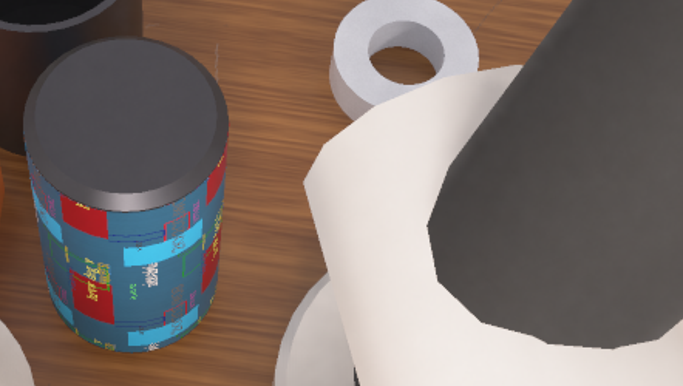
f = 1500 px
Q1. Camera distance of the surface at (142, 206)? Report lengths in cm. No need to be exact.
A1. about 46 centimetres

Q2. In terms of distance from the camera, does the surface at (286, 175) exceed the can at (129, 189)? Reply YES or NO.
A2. YES

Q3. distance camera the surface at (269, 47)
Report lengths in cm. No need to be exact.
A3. about 64 centimetres

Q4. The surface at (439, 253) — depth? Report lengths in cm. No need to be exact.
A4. about 43 centimetres

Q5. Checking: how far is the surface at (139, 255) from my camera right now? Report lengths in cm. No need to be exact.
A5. about 49 centimetres

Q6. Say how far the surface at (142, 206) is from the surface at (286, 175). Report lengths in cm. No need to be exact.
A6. about 15 centimetres

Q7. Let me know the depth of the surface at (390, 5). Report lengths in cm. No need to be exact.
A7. about 63 centimetres

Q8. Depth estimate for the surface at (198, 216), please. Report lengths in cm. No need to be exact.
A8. about 49 centimetres

